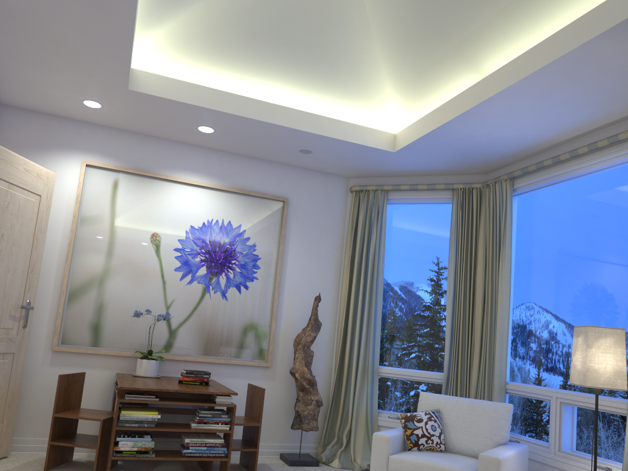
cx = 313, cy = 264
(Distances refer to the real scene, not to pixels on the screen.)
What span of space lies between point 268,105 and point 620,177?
2.39 m

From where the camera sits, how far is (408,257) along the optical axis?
15.7 feet

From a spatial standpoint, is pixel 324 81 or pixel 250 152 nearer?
pixel 324 81

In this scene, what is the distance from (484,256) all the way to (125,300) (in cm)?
285

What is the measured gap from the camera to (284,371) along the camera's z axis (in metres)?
4.63

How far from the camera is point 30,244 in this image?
3783mm

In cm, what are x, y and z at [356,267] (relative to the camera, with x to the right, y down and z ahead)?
(37, 3, 477)

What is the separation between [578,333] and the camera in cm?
296

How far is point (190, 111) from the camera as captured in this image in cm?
383

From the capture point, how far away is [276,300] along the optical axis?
464 centimetres

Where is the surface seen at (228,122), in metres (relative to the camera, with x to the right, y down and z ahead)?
(-0.63, -1.04, 3.98)

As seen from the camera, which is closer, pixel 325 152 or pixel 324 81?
pixel 324 81

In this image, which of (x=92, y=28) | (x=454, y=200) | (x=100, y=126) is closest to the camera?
(x=92, y=28)

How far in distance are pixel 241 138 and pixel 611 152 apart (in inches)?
103

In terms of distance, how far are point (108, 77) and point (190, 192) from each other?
123cm

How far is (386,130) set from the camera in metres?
4.39

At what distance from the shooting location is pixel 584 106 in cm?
320

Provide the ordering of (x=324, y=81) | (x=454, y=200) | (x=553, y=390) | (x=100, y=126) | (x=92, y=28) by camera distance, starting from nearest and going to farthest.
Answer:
1. (x=92, y=28)
2. (x=553, y=390)
3. (x=324, y=81)
4. (x=100, y=126)
5. (x=454, y=200)

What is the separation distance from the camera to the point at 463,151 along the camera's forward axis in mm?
4086

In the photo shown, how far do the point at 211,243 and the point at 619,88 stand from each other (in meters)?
3.05

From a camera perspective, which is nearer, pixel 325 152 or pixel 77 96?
pixel 77 96

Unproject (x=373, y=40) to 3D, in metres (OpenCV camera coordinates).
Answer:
(0.41, -1.55, 3.75)

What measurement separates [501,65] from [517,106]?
264mm
